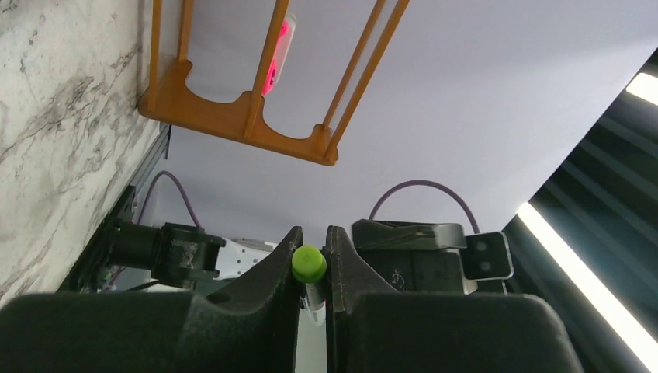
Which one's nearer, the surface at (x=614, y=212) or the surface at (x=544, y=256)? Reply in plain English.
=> The surface at (x=614, y=212).
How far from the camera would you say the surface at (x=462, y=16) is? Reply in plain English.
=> Looks like 64.3 cm.
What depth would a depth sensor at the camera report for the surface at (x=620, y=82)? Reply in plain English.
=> 75.7 cm, roughly.
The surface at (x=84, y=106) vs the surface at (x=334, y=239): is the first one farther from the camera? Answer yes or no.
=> Yes.
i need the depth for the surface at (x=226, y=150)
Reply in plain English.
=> Maybe 75.9 cm.
